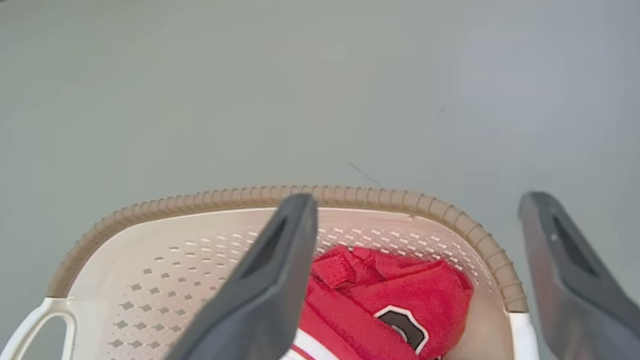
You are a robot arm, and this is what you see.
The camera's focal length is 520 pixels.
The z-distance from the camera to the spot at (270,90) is 49.2 centimetres.
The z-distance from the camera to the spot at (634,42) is 34.5 centimetres.
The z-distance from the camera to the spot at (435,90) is 41.1 centimetres.
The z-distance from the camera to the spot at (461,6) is 42.3 centimetres.
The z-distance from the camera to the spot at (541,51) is 37.7 centimetres.
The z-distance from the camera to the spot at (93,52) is 63.5 centimetres.
